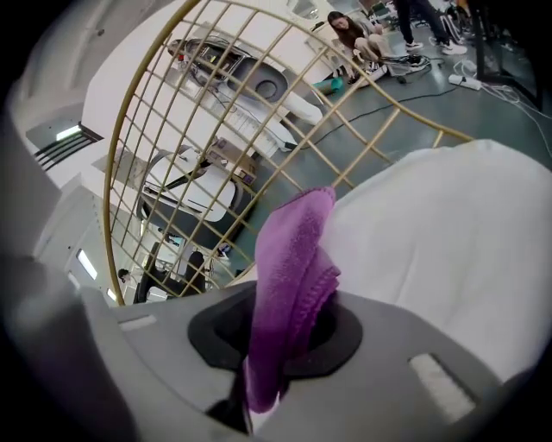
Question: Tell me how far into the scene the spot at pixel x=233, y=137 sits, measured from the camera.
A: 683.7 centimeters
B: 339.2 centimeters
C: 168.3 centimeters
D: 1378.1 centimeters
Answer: C

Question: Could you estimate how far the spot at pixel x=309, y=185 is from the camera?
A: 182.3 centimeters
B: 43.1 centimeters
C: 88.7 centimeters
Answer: C

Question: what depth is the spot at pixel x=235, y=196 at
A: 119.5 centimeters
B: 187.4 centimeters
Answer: A

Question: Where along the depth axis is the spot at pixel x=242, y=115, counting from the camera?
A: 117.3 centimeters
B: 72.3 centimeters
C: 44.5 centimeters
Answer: A

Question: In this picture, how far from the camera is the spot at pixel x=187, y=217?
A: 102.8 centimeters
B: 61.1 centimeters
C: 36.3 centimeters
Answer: A

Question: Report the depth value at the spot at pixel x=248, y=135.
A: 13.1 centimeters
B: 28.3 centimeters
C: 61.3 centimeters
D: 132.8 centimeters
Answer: D

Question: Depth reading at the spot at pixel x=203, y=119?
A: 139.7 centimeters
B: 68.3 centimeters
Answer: A

